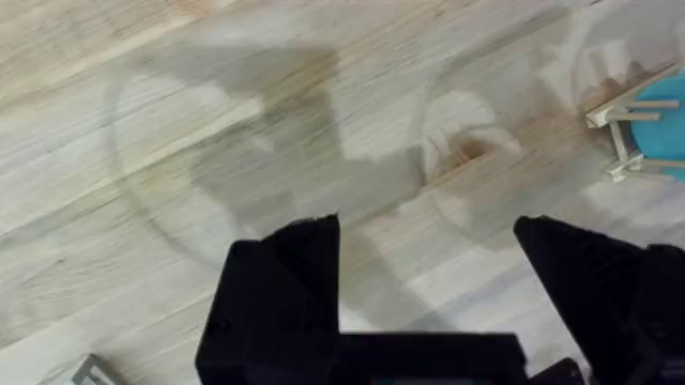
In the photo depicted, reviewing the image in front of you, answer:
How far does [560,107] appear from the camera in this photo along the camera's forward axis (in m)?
0.41

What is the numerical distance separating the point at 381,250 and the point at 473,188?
119mm

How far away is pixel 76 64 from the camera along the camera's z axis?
0.33 meters

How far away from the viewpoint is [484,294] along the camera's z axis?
17.53 inches

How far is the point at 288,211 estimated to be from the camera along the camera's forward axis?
38.5 centimetres

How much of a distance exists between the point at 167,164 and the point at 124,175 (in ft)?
0.13

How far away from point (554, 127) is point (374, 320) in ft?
0.94

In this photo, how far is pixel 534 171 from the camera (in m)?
0.42

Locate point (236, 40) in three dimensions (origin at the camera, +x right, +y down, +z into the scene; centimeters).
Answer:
(-9.2, -13.9, 34.6)

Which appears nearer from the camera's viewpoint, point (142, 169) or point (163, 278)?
point (142, 169)

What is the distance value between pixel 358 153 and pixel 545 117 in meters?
0.21

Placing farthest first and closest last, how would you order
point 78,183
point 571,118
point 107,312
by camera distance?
point 571,118 → point 107,312 → point 78,183

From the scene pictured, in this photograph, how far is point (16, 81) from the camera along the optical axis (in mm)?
322

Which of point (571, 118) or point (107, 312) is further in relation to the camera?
point (571, 118)

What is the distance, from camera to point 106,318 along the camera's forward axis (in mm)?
374

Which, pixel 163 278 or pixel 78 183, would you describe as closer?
pixel 78 183

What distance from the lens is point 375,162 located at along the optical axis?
1.281ft

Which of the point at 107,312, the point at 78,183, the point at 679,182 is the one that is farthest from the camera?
the point at 679,182

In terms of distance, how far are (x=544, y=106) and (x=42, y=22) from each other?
47.0 cm

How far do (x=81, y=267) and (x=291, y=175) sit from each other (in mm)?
212

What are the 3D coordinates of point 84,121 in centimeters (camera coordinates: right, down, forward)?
(-22.1, -6.5, 33.7)

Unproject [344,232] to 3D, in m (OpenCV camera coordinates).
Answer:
(0.005, 0.037, 0.398)

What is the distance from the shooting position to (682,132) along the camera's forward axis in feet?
1.24
